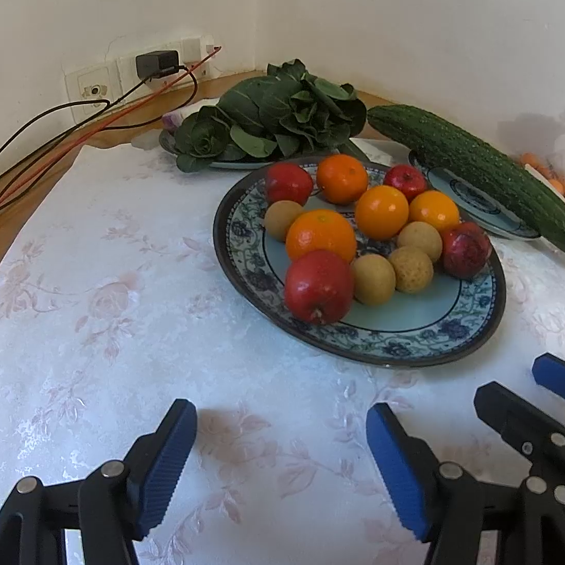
Which side of the red fruit at column 319, row 278 needs a block so the long green gourd can't slide sideways into it, left or right, from the camera's view?
[a] left
[b] right
b

I want a half-size crop that includes the long green gourd. Which half do I discard, left or right?
[a] left
[b] right
a

After a pan to centre the orange at column 382, row 209 that goes twice as far as needed, on which side of centre does the orange at column 382, row 209 end up, right or left?
[a] left
[b] right
a

